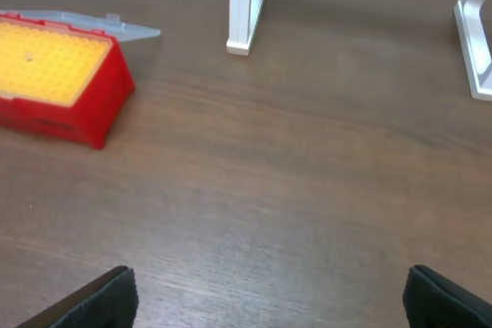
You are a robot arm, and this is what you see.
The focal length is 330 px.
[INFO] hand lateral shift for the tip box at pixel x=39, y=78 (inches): left 7.4
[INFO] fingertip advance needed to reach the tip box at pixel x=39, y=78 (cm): 18.7
